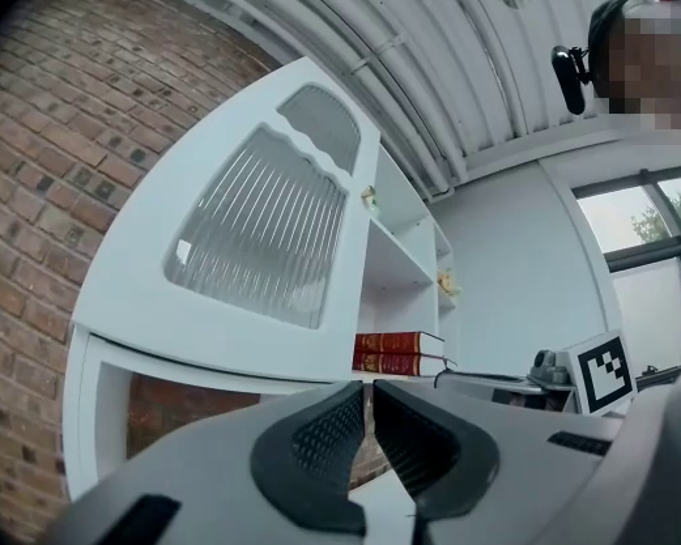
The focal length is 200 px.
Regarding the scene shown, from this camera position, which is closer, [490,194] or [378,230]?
[378,230]

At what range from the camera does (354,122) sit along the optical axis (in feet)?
1.460

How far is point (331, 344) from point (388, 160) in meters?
0.601

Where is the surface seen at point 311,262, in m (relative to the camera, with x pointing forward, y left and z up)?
(0.263, 0.038, 0.014)

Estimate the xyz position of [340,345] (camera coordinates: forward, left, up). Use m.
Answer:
(0.256, 0.001, -0.099)

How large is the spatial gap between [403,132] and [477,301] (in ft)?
3.513

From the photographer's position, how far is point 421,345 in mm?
397

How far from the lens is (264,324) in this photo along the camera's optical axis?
195 mm

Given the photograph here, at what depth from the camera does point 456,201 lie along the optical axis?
54.34 inches

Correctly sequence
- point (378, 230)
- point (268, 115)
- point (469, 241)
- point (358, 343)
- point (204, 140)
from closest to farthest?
point (204, 140) < point (268, 115) < point (378, 230) < point (358, 343) < point (469, 241)

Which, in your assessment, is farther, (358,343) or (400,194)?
(400,194)

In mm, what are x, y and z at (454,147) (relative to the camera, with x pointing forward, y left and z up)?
(993, -669, 783)

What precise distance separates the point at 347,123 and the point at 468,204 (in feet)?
4.244

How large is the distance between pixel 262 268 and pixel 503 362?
113.5 cm

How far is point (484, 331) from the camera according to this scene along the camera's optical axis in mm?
878

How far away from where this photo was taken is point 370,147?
1.491ft

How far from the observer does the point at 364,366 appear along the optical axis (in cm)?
48.0

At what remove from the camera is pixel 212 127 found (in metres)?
0.188

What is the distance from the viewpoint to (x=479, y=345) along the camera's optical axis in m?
0.866

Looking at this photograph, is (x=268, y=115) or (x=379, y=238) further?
(x=379, y=238)

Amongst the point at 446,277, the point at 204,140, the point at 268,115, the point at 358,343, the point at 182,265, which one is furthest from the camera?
the point at 446,277

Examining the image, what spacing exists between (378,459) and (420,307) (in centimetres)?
69.2

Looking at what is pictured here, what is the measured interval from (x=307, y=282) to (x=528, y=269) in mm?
1227
